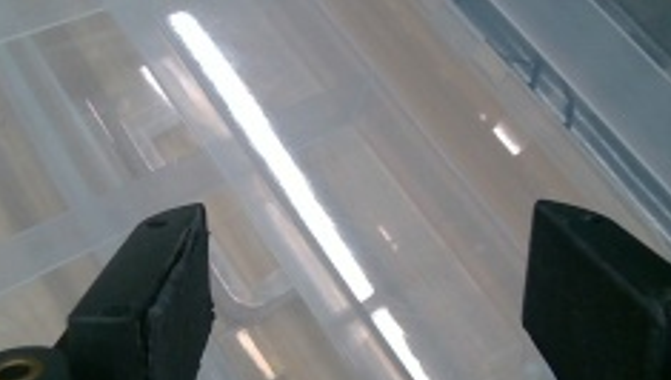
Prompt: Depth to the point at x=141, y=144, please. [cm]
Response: 31.6 cm

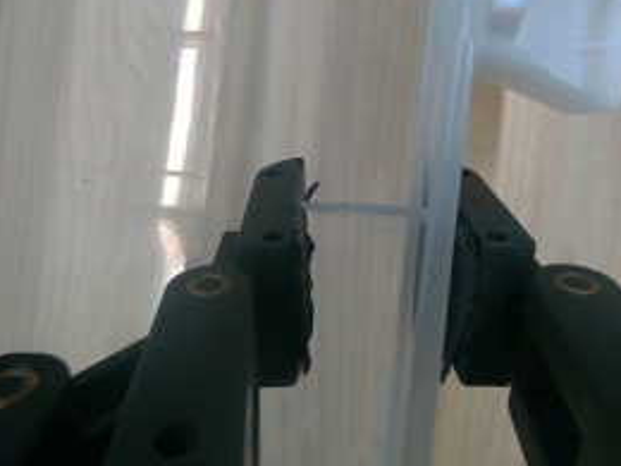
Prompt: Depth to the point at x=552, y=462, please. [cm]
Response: 7.0 cm

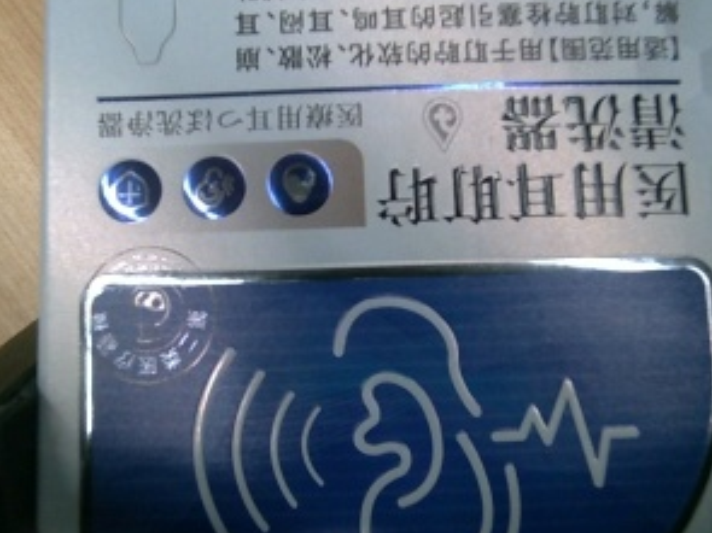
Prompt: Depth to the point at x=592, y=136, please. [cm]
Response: 6.2 cm

